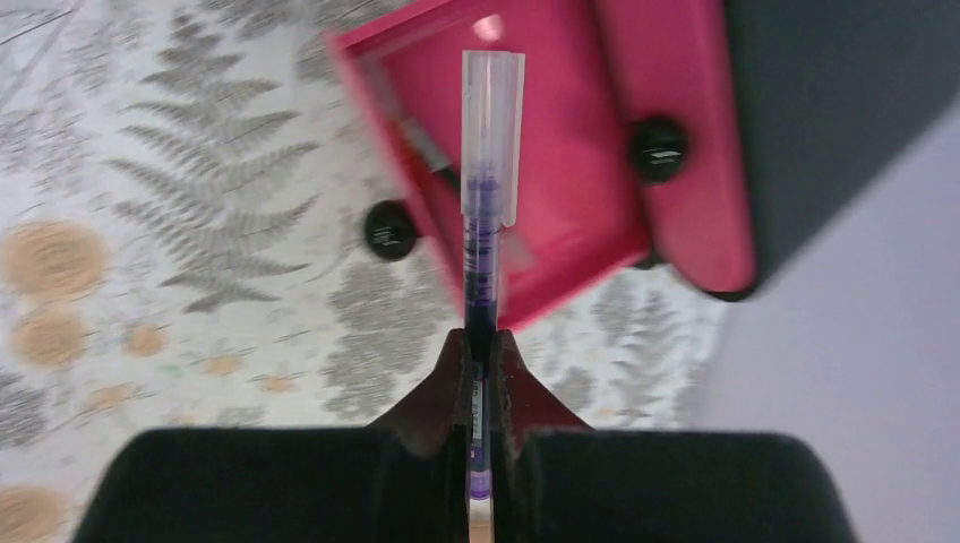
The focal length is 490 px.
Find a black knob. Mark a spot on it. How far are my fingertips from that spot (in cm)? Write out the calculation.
Where the fingertips would meet: at (482, 337), depth ≈ 14.9 cm
Black knob: at (658, 138), depth ≈ 20.0 cm
Forward = object depth - fingertip depth = 20.0 - 14.9 = 5.1 cm
Right of the fingertips ≈ 7.2 cm
Down from the fingertips ≈ -7.5 cm
Straight-line distance = sqrt(forward^2 + right^2 + down^2) = sqrt(5.1^2 + 7.2^2 + (-7.5)^2) = 11.6 cm
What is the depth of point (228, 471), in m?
0.032
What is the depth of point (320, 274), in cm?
30.7
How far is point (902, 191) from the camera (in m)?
0.437
